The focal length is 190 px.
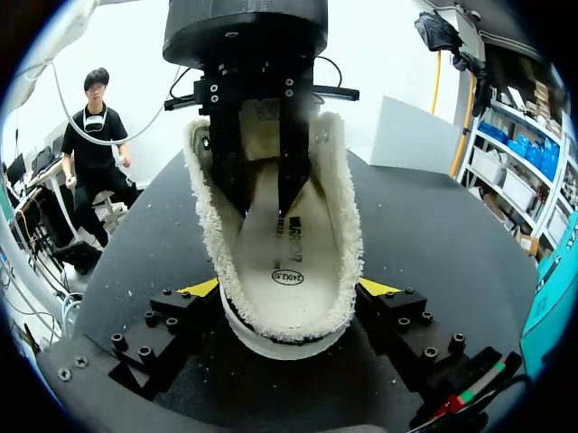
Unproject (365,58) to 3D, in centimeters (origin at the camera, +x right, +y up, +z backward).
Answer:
(59.3, 123.2, -103.8)

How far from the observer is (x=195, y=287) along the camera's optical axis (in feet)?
0.301

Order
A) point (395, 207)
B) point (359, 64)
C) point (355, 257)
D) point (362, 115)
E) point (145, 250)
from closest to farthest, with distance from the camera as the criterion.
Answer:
point (355, 257), point (145, 250), point (395, 207), point (362, 115), point (359, 64)

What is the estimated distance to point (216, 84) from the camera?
0.093 meters

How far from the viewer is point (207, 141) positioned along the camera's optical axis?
124 millimetres

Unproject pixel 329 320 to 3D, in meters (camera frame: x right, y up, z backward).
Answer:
(0.016, -0.045, -0.070)

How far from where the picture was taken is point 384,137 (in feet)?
1.005

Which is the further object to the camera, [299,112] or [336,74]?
[336,74]

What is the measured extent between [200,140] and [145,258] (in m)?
0.109

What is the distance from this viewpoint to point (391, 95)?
122.1 cm

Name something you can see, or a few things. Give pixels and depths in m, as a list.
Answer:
- shoe (343, 226): 0.095 m

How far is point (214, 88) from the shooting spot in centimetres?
9.5

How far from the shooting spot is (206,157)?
0.126 meters

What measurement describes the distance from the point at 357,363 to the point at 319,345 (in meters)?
0.039

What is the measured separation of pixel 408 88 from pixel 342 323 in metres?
1.889

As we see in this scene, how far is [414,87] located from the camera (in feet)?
3.761

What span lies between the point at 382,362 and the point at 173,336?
112mm

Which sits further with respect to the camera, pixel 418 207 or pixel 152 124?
pixel 152 124
